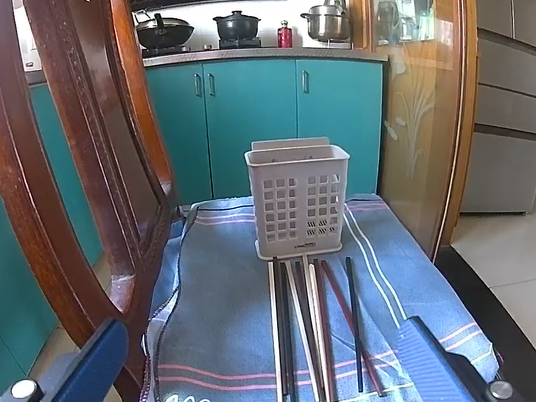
The white lattice utensil holder seen at 297,178 — how wide is it in reality in centimetres? Roughly is fine. Format: JSON

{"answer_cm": 14}

which one is more distant the white lattice utensil holder seen at 297,178 or the cloth seen at 208,399
Format: JSON

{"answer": "white lattice utensil holder"}

If I'm looking through this camera, how far away is the black chopstick seen at 350,275 in centimetres? Roughly is fine. Format: JSON

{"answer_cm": 45}

